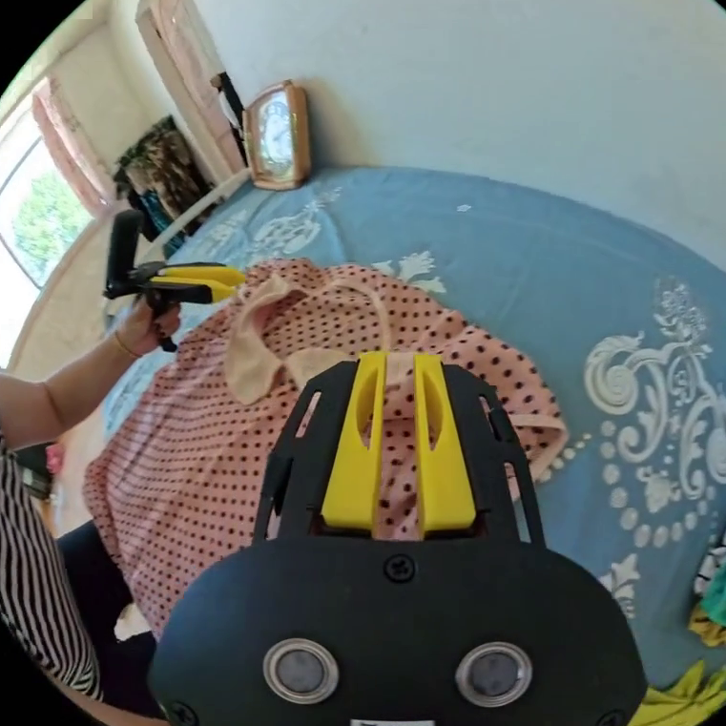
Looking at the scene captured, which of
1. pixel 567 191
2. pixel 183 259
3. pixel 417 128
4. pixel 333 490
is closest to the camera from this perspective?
pixel 333 490

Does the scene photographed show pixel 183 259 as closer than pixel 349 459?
No

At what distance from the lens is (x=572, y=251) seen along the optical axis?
0.899 feet

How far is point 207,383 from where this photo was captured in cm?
36.1

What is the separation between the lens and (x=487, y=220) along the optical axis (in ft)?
1.162

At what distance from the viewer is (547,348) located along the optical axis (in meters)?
0.234

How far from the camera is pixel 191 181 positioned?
4.736 feet

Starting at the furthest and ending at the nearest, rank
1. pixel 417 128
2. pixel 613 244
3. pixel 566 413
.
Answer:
pixel 417 128 > pixel 613 244 > pixel 566 413

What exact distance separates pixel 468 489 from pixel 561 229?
42.0 cm

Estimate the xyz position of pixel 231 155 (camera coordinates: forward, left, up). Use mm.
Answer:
(1283, 868, 1281)

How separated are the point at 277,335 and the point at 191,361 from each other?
0.178m

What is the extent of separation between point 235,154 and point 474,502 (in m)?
1.931

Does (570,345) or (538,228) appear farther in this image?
(538,228)

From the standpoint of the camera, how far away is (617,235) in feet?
0.846

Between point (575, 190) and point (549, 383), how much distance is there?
1.232 feet

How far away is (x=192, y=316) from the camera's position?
0.519 m

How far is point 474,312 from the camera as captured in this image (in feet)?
0.938

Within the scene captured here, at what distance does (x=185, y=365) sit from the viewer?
15.72 inches

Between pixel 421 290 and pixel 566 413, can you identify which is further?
pixel 421 290

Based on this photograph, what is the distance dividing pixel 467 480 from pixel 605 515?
210 millimetres

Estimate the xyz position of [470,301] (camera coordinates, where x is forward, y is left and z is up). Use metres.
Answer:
(0.294, -0.126, 0.073)

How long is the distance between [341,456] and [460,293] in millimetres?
285

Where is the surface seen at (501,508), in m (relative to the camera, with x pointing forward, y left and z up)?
(0.056, -0.034, -0.037)
